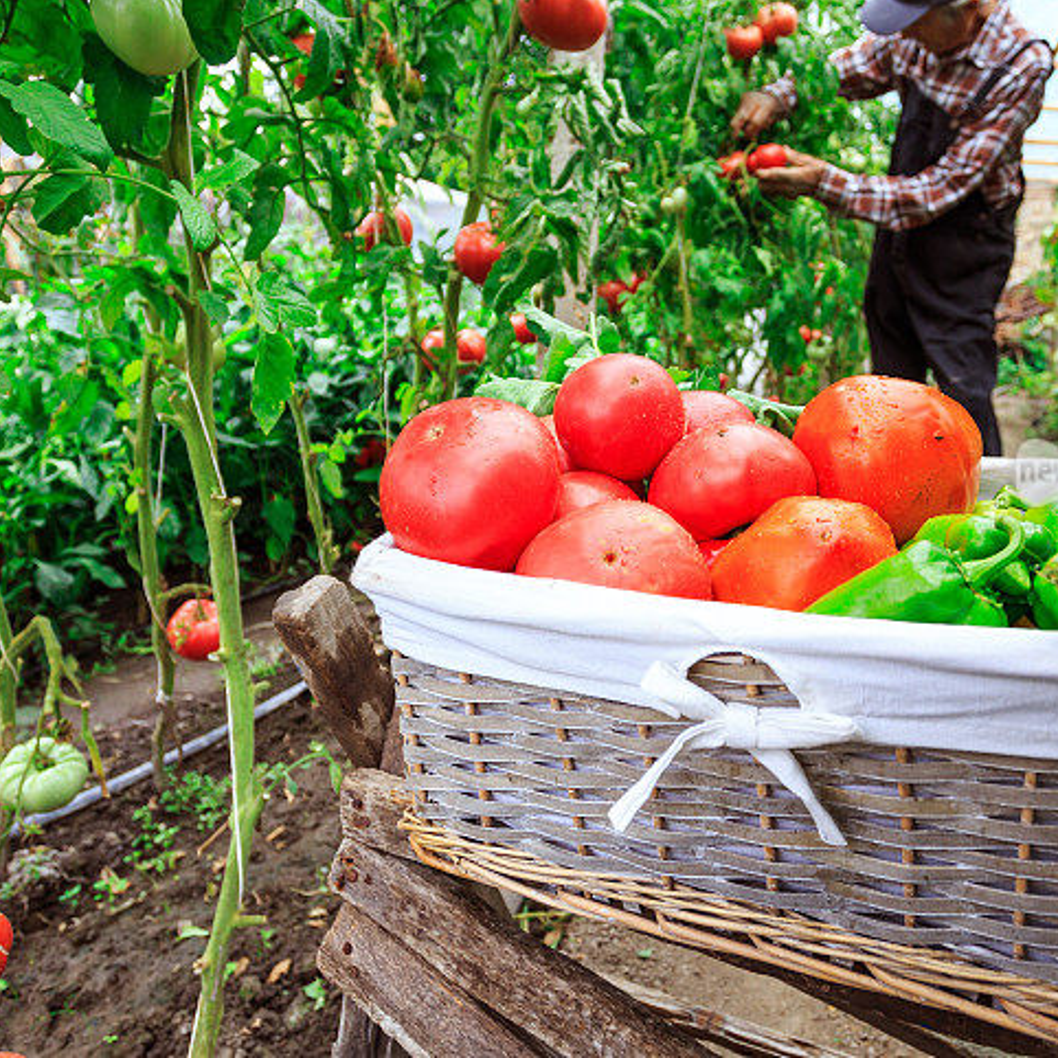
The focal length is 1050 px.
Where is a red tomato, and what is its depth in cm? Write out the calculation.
Pixel: (892, 448)
Opposite edges: (802, 413), (975, 484)
Span in the image = sqrt((975 - 802)^2 + (484 - 413)^2) = 187 px
True span: about 10.8 cm
Depth = focal length * true span / span in the image = 1050 * 10.8 / 187 = 60.6 cm
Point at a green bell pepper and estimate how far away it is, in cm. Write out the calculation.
Pixel: (920, 589)
Opposite edges: (806, 609), (1017, 552)
Span in the image = sqrt((1017 - 806)^2 + (609 - 552)^2) = 219 px
True span: about 9.6 cm
Depth = focal length * true span / span in the image = 1050 * 9.6 / 219 = 46.0 cm
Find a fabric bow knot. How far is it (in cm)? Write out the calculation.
Pixel: (738, 734)
Opposite edges: (644, 690), (857, 736)
Span in the image = sqrt((857 - 644)^2 + (736 - 690)^2) = 218 px
True span: about 9.3 cm
Depth = focal length * true span / span in the image = 1050 * 9.3 / 218 = 44.8 cm
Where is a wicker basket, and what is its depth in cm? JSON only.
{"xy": [868, 907], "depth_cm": 48.0}
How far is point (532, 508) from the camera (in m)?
0.573
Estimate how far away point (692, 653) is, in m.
0.453
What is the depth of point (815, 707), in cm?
44.1
